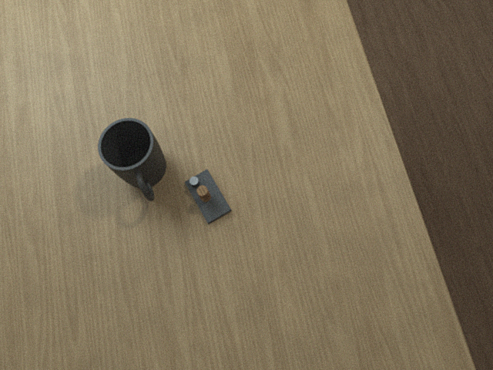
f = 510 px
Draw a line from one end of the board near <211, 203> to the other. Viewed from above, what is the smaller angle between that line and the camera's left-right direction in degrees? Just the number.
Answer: 60
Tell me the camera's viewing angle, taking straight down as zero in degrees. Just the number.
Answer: 20
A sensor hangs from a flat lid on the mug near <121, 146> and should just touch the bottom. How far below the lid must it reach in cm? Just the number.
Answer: 11.0
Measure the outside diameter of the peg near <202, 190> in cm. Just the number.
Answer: 1.9
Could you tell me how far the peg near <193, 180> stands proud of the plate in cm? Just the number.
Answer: 1.8
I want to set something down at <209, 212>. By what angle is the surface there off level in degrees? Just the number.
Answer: 0
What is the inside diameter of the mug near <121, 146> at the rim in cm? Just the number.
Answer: 8.5
